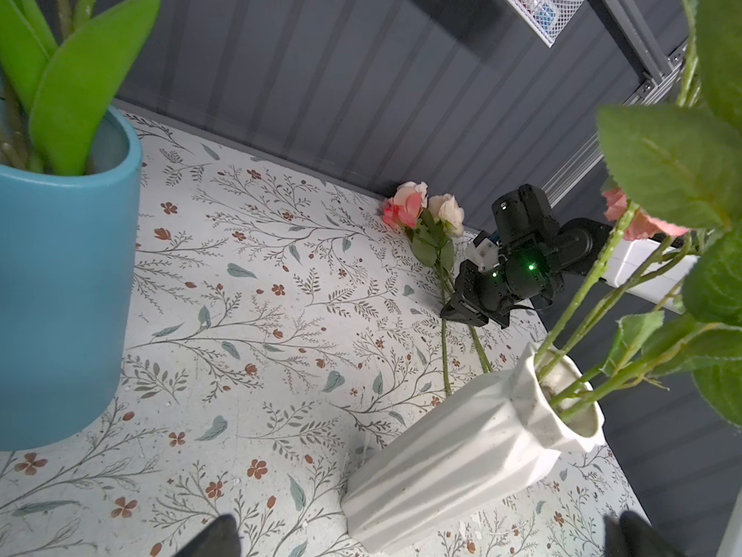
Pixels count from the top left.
**Suppose the picture is drawn on a screen starting at its top row. Which shows up first, the blue vase seen at (x=11, y=246) or the white vase seen at (x=489, y=440)?
A. the blue vase
B. the white vase**
A.

**Reading the image from right to left, which do you come to first, the white vase seen at (x=489, y=440) or the long leaf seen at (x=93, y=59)?
A. the white vase
B. the long leaf**
A.

**In Hebrew reading order, which of the long leaf or the white vase seen at (x=489, y=440) would be read first?
A. the white vase
B. the long leaf**
A.

**Quick one, camera's view: which side of the blue vase seen at (x=11, y=246) is closer to the gripper, left or right?
A. left
B. right**
B.

